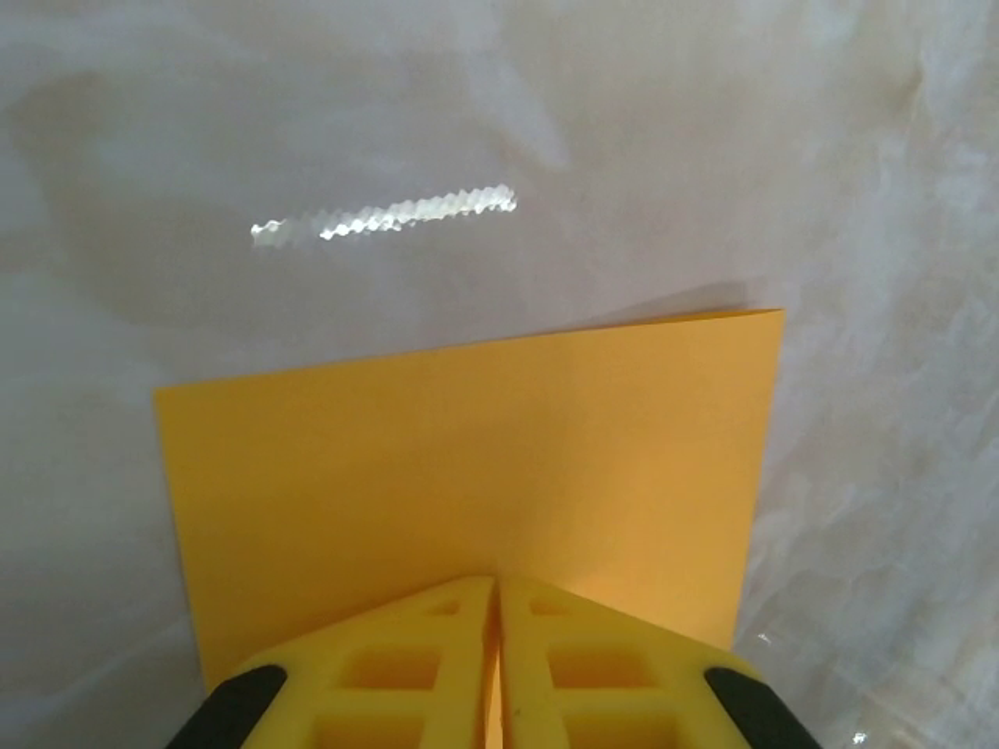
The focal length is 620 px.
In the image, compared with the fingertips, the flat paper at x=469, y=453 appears higher.
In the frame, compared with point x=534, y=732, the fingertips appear higher.
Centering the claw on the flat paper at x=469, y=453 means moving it 4 mm to the left and 27 mm up.
